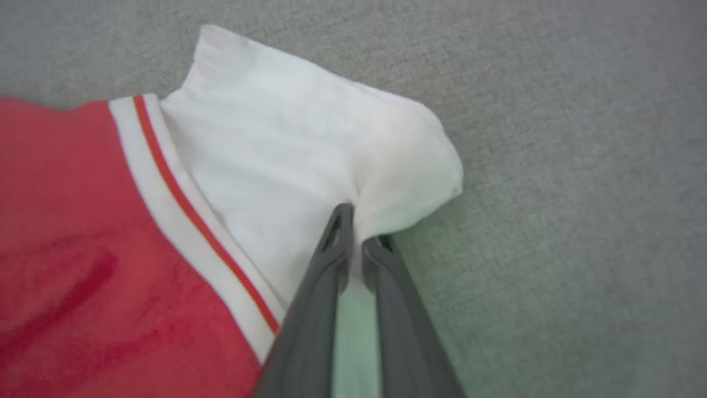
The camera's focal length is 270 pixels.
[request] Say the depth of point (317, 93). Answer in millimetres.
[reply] Point (317, 93) sits about 115 mm away.
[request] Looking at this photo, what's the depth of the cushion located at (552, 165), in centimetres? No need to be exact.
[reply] 11 cm or so.
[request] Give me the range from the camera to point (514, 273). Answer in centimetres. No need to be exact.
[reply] It's roughly 10 cm from the lens.
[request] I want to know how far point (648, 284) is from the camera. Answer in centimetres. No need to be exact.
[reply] 10 cm or so.
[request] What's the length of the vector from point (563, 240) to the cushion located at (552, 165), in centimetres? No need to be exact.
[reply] It's about 3 cm.
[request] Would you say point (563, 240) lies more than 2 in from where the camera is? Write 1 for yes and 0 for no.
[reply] 1
